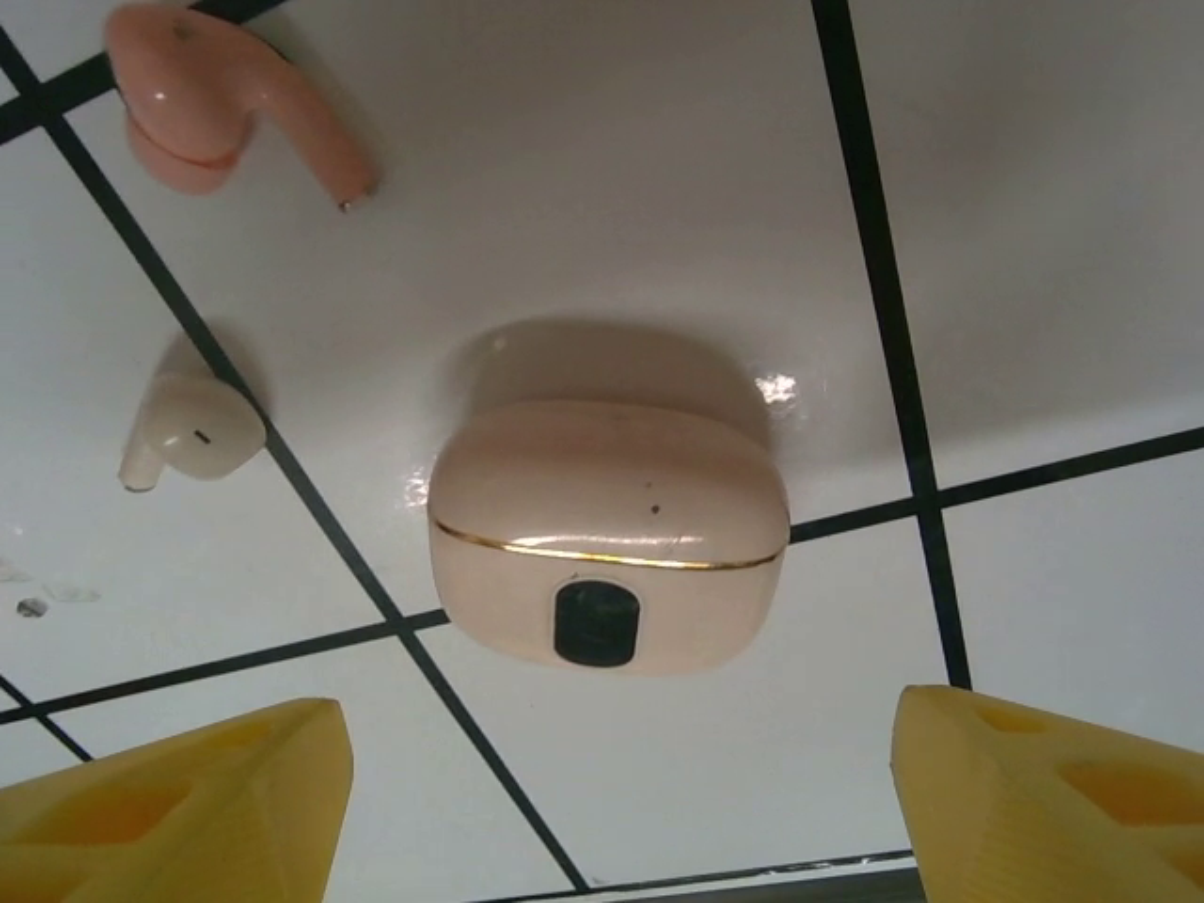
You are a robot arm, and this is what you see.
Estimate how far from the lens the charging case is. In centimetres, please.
about 10.2 cm
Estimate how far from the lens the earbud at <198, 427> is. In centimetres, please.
about 11.2 cm
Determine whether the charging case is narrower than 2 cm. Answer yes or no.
no
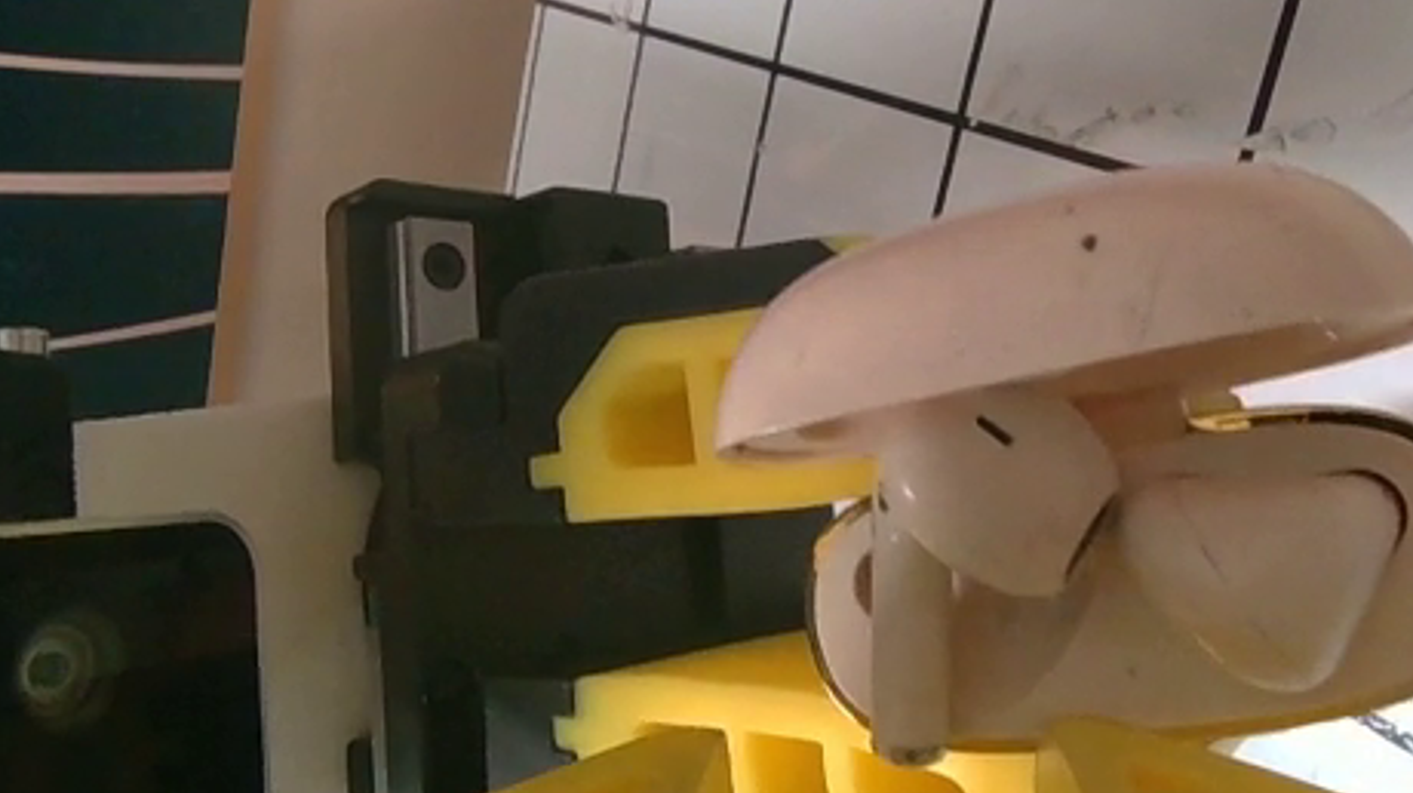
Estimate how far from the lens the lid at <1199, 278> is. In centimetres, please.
about 7.5 cm
